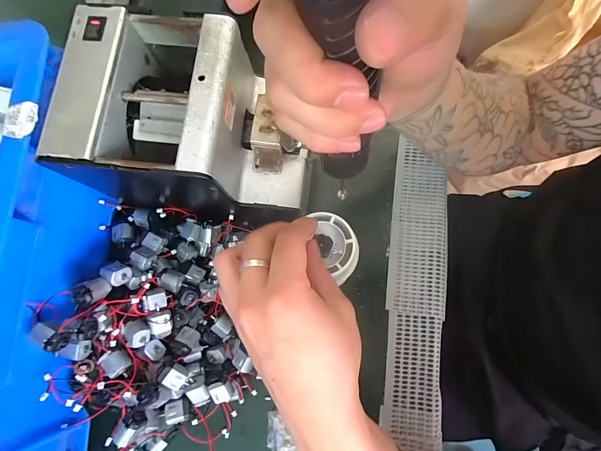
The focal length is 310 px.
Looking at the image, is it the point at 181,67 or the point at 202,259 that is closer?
the point at 181,67

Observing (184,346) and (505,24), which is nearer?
(184,346)

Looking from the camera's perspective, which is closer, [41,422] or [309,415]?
[309,415]

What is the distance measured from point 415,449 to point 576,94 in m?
0.334

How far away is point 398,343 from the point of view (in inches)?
12.25

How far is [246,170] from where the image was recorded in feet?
0.925

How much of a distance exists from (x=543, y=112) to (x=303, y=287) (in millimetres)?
271

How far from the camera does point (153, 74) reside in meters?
0.283

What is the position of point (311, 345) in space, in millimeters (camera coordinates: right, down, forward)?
(6, 68, 173)

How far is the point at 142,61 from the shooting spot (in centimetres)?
27.0

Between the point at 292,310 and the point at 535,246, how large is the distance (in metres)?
0.295

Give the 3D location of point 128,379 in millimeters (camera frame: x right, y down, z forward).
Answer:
(-148, 133, 271)

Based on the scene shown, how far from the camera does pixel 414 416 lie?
290mm

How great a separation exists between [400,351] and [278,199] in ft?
0.644

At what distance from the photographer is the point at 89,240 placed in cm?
30.9

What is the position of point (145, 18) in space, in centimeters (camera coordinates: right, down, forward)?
(-11.5, -15.3, 24.5)

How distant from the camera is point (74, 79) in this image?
23.3 centimetres

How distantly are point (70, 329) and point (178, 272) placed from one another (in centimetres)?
9.2

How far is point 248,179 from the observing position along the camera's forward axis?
28.2 centimetres

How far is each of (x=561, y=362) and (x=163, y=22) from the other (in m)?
0.445

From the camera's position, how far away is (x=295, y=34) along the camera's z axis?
0.120m

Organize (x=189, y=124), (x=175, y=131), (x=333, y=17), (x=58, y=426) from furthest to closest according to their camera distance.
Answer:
(x=58, y=426) → (x=175, y=131) → (x=189, y=124) → (x=333, y=17)

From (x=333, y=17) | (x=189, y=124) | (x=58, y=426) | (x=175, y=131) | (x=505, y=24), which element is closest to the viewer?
(x=333, y=17)
